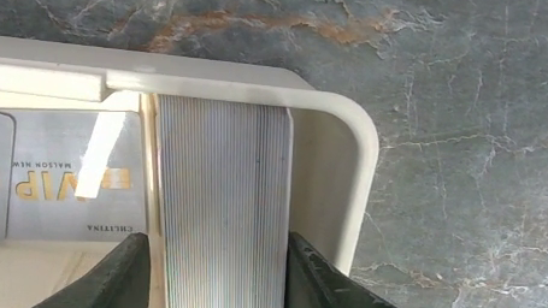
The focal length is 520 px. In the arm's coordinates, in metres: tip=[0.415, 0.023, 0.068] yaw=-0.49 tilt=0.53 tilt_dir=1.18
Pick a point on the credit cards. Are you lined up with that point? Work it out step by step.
Credit cards: pixel (225, 227)
Going straight down, the gripper lands at: (213, 245)
Gap right in the picture ≈ 0.005 m
Gap up in the picture ≈ 0.010 m
Picture right, in the arm's axes = (cos(yaw), sin(yaw)) = (cos(-0.49), sin(-0.49)) = (0.882, -0.471)
Picture up, in the arm's axes = (-sin(yaw), cos(yaw)) = (0.471, 0.882)
Move = gap right × picture right + gap up × picture up = 0.005 × (0.882, -0.471) + 0.010 × (0.471, 0.882) = (0.009, 0.006) m
New position = tip + move = (0.415, 0.023) + (0.009, 0.006) = (0.424, 0.029) m
Distance to move = √(0.009² + 0.006²) = 0.011 m
Lined up (within 0.02 m)? 0.011 < 0.02, so yes
